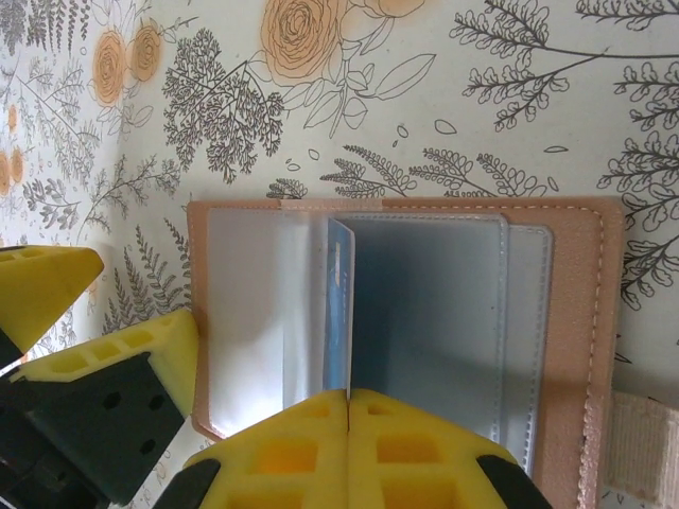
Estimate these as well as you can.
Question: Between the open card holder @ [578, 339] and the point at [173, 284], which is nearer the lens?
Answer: The open card holder @ [578, 339]

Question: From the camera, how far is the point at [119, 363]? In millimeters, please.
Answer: 138mm

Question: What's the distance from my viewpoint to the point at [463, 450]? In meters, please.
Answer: 0.065m

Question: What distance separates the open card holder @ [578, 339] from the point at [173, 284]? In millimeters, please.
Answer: 175mm

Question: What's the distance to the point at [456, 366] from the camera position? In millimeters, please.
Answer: 111mm

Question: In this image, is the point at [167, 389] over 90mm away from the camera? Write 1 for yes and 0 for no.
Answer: 1

